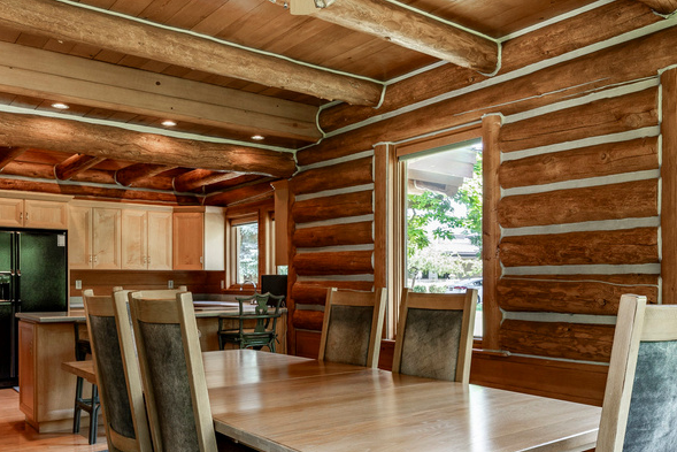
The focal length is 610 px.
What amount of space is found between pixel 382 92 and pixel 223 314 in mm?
2385

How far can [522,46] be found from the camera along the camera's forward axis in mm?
4108

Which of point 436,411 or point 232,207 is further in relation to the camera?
point 232,207

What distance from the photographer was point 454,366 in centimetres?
273

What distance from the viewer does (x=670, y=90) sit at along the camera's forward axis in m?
3.26

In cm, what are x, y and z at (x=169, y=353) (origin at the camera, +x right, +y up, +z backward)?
(-56, -43, -202)

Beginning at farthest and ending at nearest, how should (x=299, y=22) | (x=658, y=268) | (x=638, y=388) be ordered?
(x=299, y=22), (x=658, y=268), (x=638, y=388)

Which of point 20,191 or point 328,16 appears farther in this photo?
point 20,191

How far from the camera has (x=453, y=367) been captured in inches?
107

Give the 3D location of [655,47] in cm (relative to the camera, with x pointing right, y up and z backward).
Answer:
(172, 96, -338)

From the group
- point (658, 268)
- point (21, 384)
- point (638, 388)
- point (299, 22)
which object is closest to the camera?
point (638, 388)

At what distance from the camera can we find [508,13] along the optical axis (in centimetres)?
389

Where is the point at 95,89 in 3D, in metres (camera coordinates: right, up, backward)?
(-1.81, 1.00, -4.82)

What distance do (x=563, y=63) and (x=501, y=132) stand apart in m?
0.59

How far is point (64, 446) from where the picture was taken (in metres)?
4.43

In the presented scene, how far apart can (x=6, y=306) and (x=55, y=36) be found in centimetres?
443

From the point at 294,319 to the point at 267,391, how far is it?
385cm

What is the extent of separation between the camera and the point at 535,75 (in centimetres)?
404

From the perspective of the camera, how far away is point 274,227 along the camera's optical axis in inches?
323

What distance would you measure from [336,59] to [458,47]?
1.08 m

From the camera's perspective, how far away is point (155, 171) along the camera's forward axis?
316 inches

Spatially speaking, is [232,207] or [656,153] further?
[232,207]

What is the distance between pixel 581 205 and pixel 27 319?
4.38m
